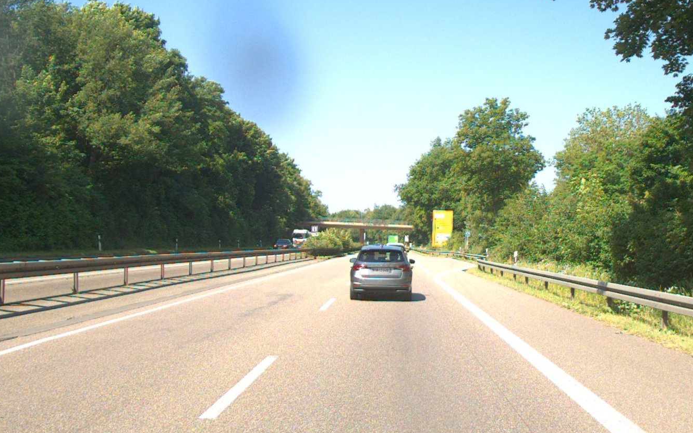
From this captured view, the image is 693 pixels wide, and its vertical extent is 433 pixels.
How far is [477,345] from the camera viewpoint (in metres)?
13.2

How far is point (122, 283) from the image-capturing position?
2628 centimetres

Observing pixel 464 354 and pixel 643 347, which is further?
pixel 643 347

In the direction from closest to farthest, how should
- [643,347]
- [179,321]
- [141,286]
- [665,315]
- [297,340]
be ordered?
[643,347], [297,340], [665,315], [179,321], [141,286]

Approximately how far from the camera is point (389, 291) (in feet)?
70.6

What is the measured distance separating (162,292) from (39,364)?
46.6ft

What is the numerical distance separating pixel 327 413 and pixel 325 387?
1424 millimetres

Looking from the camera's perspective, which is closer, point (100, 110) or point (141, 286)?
point (141, 286)

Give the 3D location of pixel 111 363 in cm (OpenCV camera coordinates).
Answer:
(-297, 178, 1088)

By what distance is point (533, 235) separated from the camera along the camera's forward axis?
3910 centimetres

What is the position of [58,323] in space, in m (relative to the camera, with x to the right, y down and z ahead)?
(-5.37, 1.92, 16.13)

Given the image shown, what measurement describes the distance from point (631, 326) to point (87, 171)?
65.1m

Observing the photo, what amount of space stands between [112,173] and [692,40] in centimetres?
6452

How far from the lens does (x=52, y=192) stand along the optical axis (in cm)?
5926

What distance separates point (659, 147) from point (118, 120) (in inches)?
1590

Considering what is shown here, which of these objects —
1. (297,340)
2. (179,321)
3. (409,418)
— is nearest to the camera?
(409,418)

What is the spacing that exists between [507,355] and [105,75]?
6358 cm

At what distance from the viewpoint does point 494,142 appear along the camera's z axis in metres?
66.9

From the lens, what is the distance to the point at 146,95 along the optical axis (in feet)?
237

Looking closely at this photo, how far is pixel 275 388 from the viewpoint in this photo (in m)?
9.09

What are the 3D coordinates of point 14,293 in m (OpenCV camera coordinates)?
(-7.69, 1.71, 20.20)

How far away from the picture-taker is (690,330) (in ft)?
47.9

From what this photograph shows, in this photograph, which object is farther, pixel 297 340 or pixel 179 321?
pixel 179 321
